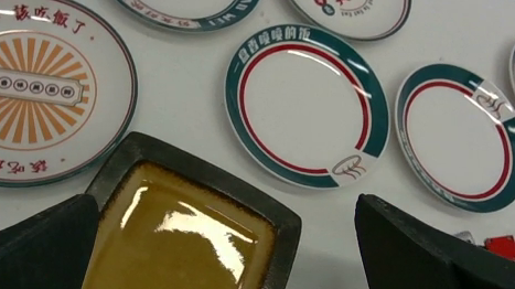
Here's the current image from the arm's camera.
Query: How far are the fingers' ends from the plate @ 17,81?
Result: ~0.335 meters
